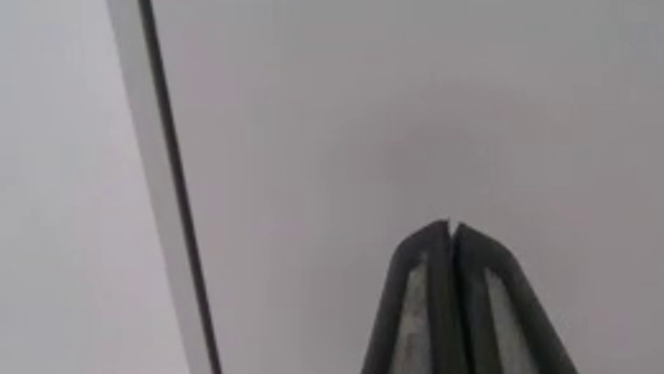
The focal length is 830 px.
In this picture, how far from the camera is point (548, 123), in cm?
Roughly 25.7 centimetres

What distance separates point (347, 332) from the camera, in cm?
Roughly 29.5 centimetres

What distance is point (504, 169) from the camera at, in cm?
Roughly 26.5 centimetres

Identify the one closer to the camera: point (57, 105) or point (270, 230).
Point (270, 230)

